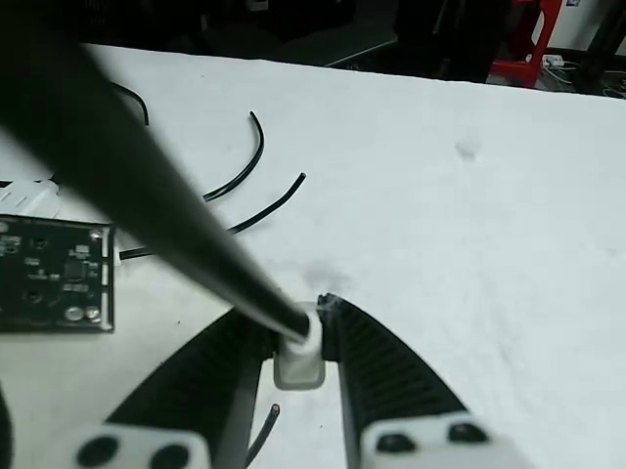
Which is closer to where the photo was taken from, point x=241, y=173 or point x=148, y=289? Point x=148, y=289.
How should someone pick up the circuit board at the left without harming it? Gently, by its edges
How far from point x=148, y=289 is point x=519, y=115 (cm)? 35.1 cm.
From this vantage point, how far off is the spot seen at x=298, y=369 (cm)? 12.2 cm.
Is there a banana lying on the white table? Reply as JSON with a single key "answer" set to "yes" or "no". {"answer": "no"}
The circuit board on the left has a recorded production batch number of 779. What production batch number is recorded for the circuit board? Batch number 779
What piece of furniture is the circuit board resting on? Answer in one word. Table
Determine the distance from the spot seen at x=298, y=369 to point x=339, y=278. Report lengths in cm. 14.8 cm.
